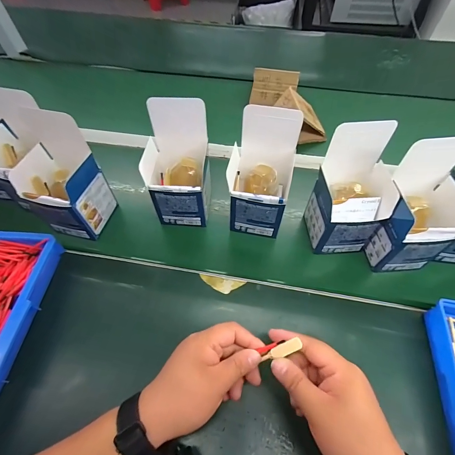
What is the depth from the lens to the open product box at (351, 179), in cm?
38.6
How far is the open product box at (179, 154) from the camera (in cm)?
41.8
